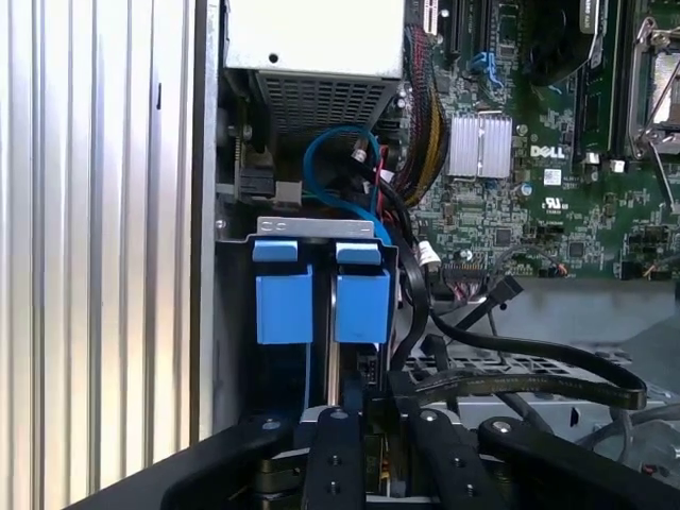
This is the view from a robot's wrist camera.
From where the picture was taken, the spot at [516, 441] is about 10 cm away.
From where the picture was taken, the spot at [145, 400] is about 31 cm away.
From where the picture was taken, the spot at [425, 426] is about 11 cm away.
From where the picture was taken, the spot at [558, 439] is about 10 cm away.
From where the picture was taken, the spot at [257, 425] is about 11 cm away.
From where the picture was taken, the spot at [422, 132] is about 22 cm away.
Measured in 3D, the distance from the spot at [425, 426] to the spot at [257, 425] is 4 cm.
